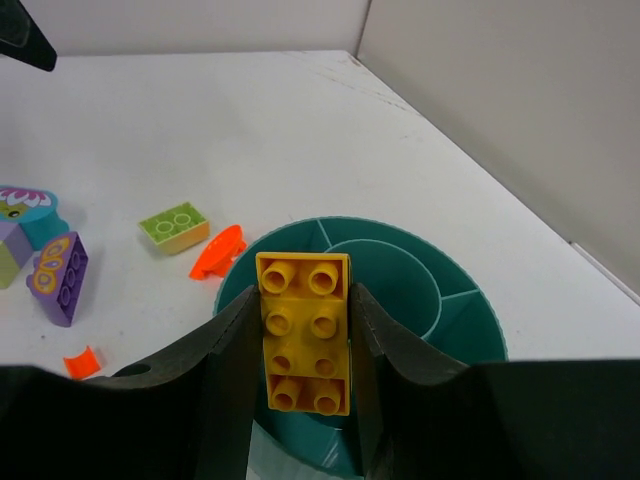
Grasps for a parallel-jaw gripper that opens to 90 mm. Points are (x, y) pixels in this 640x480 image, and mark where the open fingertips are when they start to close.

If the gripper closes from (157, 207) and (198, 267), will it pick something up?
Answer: Yes

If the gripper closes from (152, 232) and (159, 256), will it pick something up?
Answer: No

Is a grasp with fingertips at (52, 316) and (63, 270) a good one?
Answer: No

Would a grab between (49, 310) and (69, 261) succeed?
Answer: No

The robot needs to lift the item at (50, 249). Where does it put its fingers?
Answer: [[24, 287], [93, 282]]

